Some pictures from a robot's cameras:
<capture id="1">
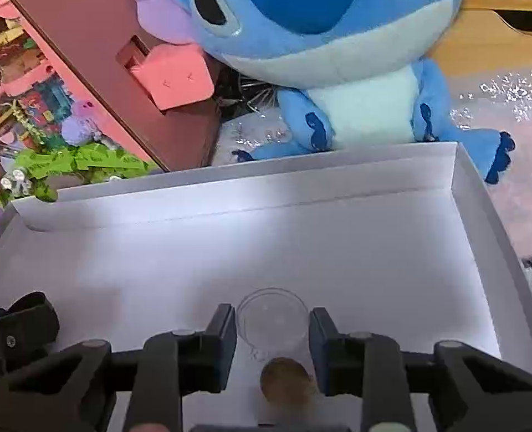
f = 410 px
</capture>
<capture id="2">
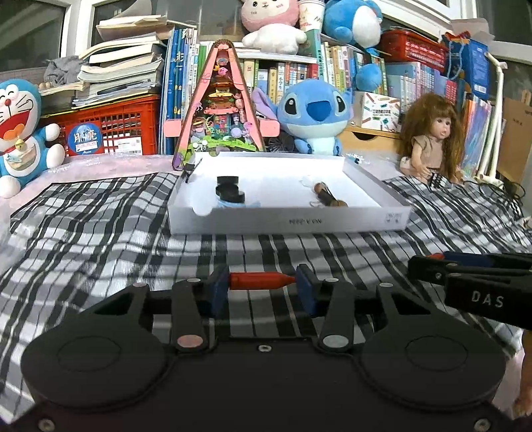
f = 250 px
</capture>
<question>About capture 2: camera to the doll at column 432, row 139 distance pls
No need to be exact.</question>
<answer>Looks like 50 cm.</answer>
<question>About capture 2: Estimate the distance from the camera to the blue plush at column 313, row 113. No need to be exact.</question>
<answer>The camera is 43 cm from the blue plush at column 313, row 113.</answer>
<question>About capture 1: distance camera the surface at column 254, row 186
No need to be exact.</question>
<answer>23 cm or so.</answer>
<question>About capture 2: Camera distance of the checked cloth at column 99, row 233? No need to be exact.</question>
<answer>Its depth is about 24 cm.</answer>
